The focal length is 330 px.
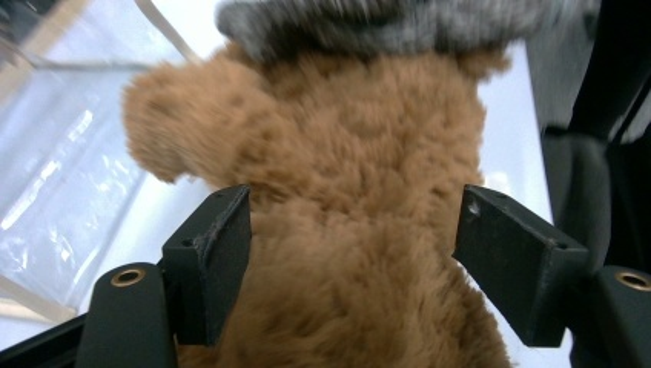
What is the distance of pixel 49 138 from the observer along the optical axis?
1.013 ft

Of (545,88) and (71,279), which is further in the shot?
(545,88)

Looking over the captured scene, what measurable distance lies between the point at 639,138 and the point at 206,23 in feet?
1.512

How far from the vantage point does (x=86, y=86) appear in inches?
13.30

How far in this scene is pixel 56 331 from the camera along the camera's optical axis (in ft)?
0.194

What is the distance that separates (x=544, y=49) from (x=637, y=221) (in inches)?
44.27

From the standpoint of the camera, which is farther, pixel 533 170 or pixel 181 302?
pixel 533 170

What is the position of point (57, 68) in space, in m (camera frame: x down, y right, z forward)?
(-0.126, -0.290, 0.358)

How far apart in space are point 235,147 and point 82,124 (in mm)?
275

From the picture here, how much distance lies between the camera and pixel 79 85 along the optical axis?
340 mm

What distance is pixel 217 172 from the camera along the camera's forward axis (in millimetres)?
127

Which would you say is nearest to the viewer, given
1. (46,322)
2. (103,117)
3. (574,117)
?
(46,322)

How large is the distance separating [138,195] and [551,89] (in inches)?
47.54

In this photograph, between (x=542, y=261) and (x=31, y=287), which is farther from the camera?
(x=31, y=287)

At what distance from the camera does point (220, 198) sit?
0.296ft

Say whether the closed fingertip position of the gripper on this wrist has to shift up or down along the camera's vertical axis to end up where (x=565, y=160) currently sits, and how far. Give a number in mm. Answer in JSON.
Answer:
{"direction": "up", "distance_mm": 32}

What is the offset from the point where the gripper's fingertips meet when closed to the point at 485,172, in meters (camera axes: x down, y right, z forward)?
(-0.016, 0.106, 0.125)

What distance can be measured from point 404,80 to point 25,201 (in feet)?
1.043

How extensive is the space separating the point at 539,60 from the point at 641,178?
3.388 ft

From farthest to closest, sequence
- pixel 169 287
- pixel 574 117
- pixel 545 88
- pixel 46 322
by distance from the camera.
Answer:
pixel 545 88 > pixel 574 117 > pixel 46 322 > pixel 169 287

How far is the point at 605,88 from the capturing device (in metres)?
0.400

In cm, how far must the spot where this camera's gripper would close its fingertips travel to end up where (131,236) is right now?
20.8

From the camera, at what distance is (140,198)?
0.264m

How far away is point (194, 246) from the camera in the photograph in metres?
0.067

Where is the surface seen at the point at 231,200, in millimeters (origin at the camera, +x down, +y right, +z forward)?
(4, -25, 89)

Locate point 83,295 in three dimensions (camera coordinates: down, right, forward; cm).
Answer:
(7.7, -16.8, 23.0)

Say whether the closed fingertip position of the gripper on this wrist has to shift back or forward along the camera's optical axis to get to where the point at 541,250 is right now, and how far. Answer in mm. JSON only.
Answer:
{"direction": "back", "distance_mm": 45}
